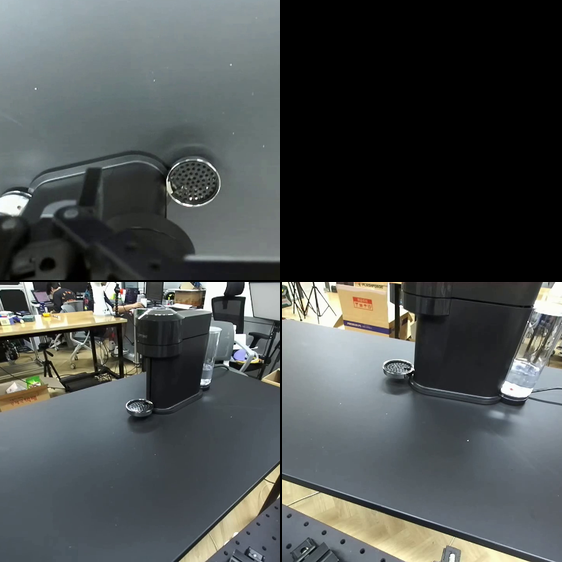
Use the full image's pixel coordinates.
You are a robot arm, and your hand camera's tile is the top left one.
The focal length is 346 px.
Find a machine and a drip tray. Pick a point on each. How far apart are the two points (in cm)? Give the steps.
Machine: at (133, 186), depth ≈ 54.2 cm
Drip tray: at (193, 182), depth ≈ 58.0 cm
Difference in the image plane ≈ 10.1 cm
Depth difference = 58.0 - 54.2 = 3.8 cm
Distance = √(difference in the image plane² + depth difference²) = √(10.1² + 3.8²) = 10.8 cm
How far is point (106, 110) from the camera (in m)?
0.584
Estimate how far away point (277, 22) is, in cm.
51.0
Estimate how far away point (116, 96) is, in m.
0.573
